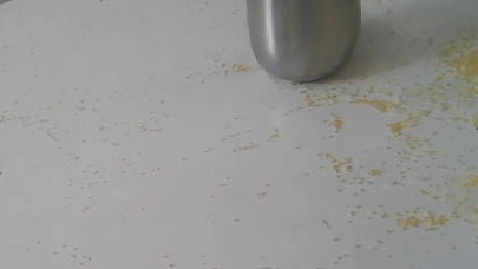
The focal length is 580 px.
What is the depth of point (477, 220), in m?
0.287
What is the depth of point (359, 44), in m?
0.424
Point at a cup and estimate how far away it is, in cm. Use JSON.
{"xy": [303, 17], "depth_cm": 36.2}
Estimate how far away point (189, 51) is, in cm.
48.2
